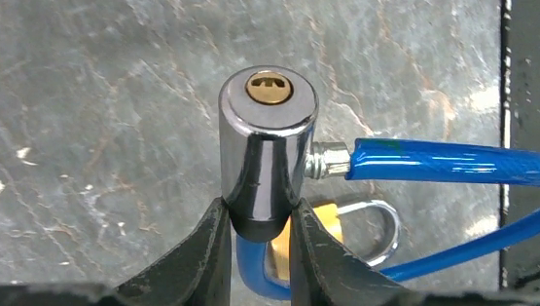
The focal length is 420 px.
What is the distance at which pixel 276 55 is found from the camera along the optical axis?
0.885 ft

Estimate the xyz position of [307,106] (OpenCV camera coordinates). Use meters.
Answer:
(0.009, -0.011, 0.105)

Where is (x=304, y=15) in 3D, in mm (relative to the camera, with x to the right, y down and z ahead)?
(21, -88, 268)

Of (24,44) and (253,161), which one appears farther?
(24,44)

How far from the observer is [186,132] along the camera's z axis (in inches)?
10.51

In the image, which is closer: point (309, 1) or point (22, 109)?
point (22, 109)

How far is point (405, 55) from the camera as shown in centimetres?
29.1

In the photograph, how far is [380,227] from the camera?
31.9 cm

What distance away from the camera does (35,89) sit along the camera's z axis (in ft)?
0.79

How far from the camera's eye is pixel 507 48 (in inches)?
12.18

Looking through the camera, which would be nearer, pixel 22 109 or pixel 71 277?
pixel 22 109

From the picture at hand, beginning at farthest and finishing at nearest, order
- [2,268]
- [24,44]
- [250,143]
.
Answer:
[2,268] → [24,44] → [250,143]

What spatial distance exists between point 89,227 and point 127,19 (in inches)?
5.17

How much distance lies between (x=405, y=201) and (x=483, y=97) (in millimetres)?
96

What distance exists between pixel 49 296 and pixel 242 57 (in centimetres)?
24.2

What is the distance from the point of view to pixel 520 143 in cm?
33.2

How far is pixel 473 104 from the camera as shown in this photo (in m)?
0.31

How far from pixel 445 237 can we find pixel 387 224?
0.05m

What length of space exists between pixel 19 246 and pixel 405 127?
268mm

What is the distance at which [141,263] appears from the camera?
0.28 m

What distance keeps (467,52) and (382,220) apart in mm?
137

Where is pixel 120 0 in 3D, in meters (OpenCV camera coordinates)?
(-0.086, -0.088, 0.240)

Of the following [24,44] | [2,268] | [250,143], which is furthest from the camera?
[2,268]
